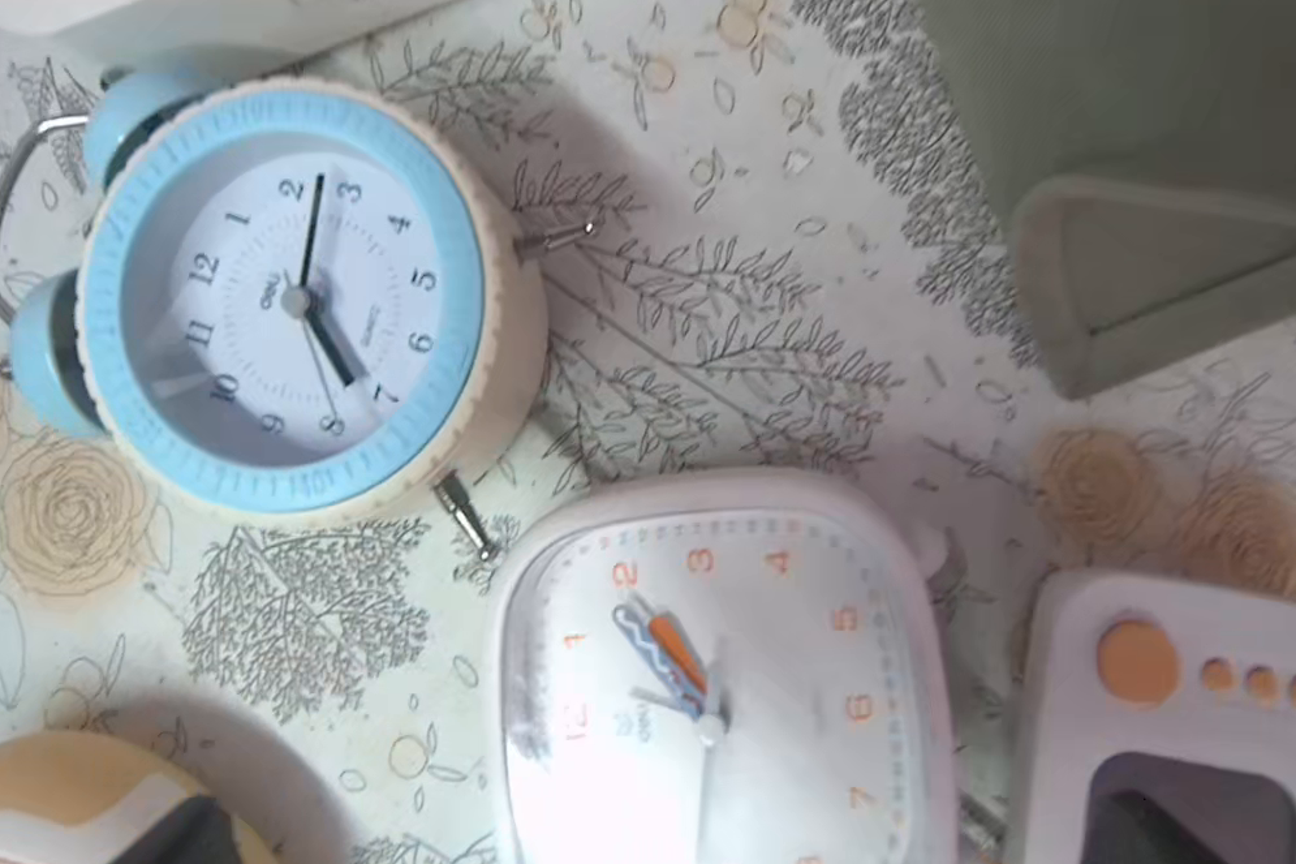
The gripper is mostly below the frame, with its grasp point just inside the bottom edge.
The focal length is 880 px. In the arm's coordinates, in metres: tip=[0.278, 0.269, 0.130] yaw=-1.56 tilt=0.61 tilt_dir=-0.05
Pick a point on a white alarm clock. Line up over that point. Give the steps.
White alarm clock: pixel (714, 670)
Spot straight below the gripper: (652, 690)
Gap right in the image ≈ 0.012 m
Gap up in the image ≈ 0.004 m
Image right, in the arm's axes = (cos(yaw), sin(yaw)) = (cos(-1.56), sin(-1.56)) = (0.011, -1.000)
Image up, in the arm's axes = (-sin(yaw), cos(yaw)) = (1.000, 0.011)
Move = gap right × image right + gap up × image up = 0.012 × (0.011, -1.000) + 0.004 × (1.000, 0.011) = (0.004, -0.012) m
Target = tip + move = (0.278, 0.269) + (0.004, -0.012) = (0.282, 0.257) m
Distance to move = √(0.004² + (-0.012)²) = 0.013 m
Lined up before moving (within 0.02 m)? 0.013 < 0.02, so yes
